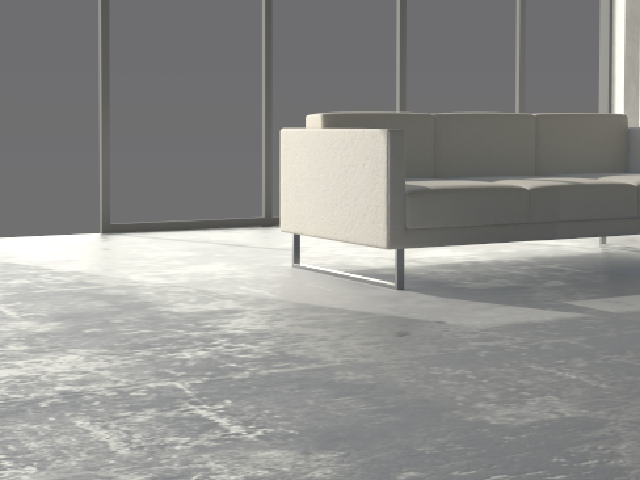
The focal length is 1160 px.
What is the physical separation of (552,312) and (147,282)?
1.53 meters

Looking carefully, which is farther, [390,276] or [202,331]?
[390,276]

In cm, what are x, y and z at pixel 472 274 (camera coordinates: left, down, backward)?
(-61, 14, -478)

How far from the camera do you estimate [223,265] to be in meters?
5.00

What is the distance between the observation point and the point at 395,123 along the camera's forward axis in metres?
4.95

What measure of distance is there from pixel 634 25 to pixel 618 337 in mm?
5132

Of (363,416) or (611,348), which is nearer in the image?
(363,416)

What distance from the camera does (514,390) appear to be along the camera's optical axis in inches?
108

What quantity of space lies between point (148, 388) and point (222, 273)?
2.07 m

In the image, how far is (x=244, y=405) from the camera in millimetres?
2542

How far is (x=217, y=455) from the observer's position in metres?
2.16

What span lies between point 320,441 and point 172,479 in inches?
14.3

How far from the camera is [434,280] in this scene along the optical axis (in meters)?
4.61

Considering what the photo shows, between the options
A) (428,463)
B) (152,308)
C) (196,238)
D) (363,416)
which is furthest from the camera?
(196,238)

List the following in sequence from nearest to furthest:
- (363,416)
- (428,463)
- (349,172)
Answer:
(428,463) < (363,416) < (349,172)

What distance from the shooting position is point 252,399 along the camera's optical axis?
8.54 ft

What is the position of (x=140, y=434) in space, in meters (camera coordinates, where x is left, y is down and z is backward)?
(0.35, 0.38, -2.29)

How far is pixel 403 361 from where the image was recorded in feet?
9.98

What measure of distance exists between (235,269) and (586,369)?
2.15 meters

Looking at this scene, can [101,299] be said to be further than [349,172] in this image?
No

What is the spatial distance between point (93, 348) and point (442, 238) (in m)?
1.66

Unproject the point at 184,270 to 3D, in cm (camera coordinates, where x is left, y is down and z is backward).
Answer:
(56, 13, -481)

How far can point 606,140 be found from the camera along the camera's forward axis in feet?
18.3
